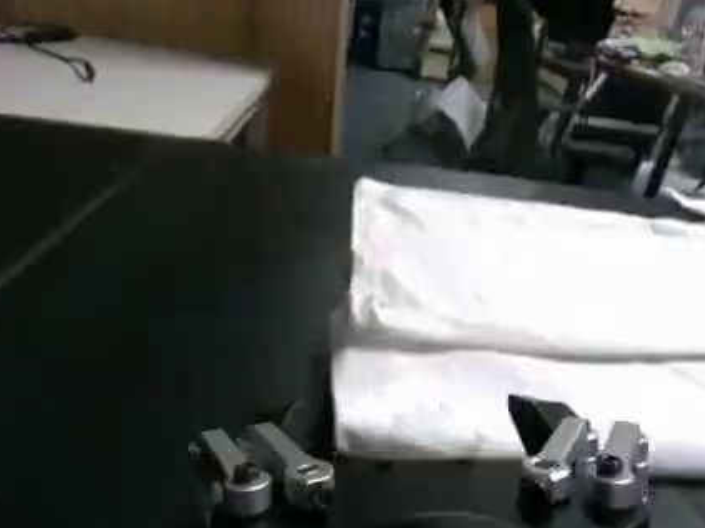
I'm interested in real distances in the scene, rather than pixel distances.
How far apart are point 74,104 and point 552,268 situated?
619 mm

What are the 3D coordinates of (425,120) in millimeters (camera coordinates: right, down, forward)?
(547, -1051, 4047)

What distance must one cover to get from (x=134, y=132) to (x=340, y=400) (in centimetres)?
46.3

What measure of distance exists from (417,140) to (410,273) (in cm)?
350.4

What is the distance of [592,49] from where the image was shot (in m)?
2.196

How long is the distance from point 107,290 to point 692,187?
2962 millimetres

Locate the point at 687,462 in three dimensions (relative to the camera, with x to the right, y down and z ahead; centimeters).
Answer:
(15.3, 9.0, 23.8)

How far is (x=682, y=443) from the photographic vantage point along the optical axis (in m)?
0.242

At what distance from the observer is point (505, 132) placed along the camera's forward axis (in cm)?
167.6

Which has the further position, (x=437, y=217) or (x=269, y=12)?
(x=269, y=12)

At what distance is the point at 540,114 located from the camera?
1.585 meters

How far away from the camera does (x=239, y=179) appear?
1.697 feet

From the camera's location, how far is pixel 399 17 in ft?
18.101

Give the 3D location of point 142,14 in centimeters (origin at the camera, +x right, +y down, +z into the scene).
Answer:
(-46.6, -55.8, 126.7)

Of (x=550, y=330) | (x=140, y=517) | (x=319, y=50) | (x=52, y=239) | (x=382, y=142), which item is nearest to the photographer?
(x=140, y=517)

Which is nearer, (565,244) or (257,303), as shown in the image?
(257,303)

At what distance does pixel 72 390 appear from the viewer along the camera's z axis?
0.261 meters

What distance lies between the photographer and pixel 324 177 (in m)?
0.544

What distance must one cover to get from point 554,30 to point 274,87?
5.272ft

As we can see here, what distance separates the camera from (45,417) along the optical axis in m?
0.245

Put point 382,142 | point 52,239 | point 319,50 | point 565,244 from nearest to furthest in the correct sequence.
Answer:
1. point 52,239
2. point 565,244
3. point 319,50
4. point 382,142

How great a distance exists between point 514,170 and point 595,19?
983 mm

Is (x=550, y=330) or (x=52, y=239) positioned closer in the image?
(x=550, y=330)
